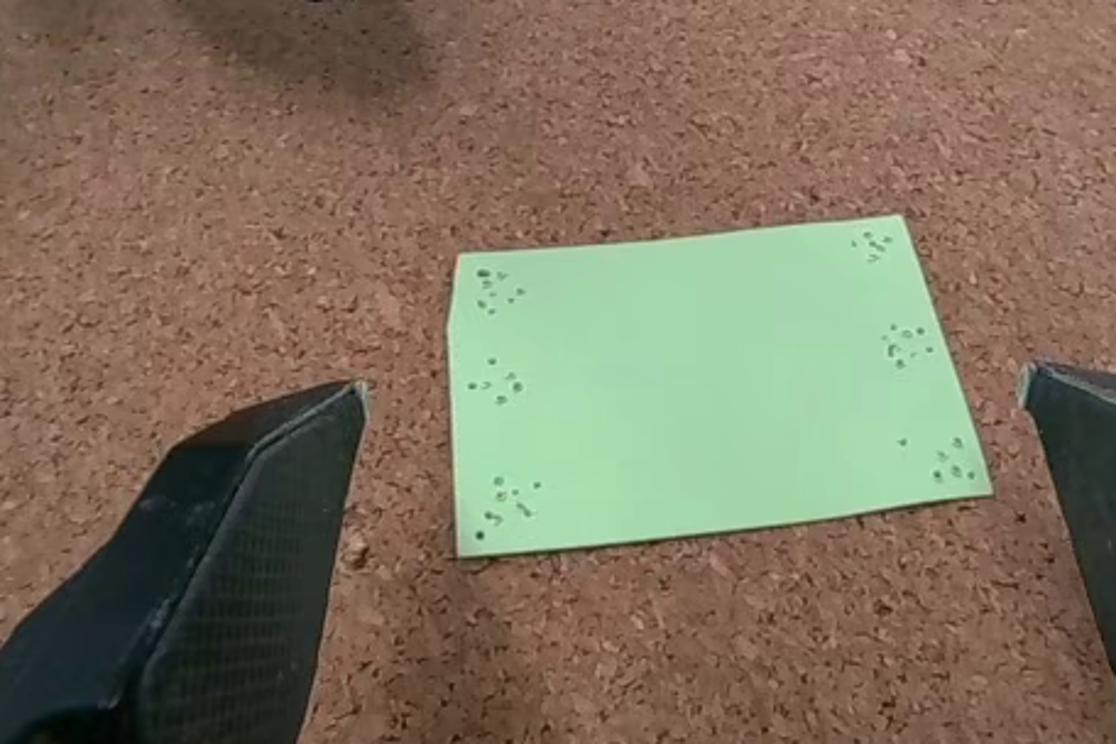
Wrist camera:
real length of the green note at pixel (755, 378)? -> 7.4 centimetres.
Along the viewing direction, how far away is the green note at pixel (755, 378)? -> 14.2 centimetres.
